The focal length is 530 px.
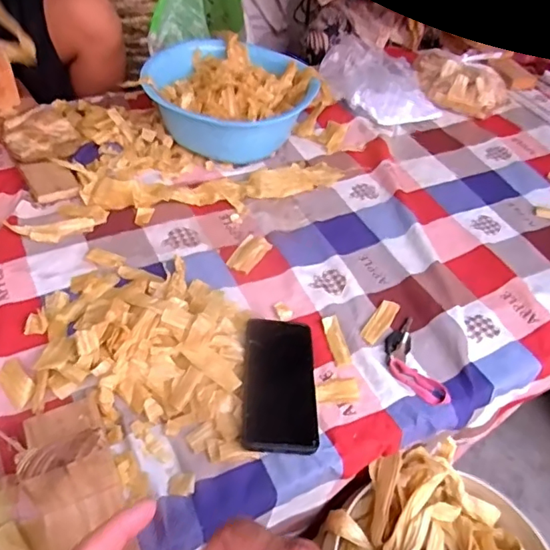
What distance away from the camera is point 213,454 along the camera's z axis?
50.9 centimetres

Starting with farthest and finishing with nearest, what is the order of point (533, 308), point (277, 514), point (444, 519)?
point (533, 308)
point (444, 519)
point (277, 514)

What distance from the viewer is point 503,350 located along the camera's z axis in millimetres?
630

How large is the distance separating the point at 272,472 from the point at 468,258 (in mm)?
412

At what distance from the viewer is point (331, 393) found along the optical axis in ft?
1.880

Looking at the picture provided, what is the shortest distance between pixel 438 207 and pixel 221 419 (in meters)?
0.479

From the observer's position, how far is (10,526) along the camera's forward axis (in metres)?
0.445

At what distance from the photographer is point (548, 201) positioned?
824 mm

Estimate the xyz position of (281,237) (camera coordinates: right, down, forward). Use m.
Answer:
(0.009, -0.052, 0.729)

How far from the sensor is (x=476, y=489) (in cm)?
67.2

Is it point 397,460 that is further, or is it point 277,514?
point 397,460

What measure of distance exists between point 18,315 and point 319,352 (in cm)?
34.8

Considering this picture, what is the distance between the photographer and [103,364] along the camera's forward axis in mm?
554

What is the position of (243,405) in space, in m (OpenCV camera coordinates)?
(-0.032, 0.133, 0.538)

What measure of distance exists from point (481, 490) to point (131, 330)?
18.93 inches

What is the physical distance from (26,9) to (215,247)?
0.738m

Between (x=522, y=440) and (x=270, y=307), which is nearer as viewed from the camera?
(x=270, y=307)

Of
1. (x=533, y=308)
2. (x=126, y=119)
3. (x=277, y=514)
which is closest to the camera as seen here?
(x=277, y=514)

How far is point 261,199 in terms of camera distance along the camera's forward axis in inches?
30.75

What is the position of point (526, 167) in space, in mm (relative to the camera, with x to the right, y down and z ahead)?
(422, -179, 882)

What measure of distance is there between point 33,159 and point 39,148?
0.060 ft

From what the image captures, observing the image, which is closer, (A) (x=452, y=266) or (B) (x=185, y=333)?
(B) (x=185, y=333)

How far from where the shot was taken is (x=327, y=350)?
0.610 m
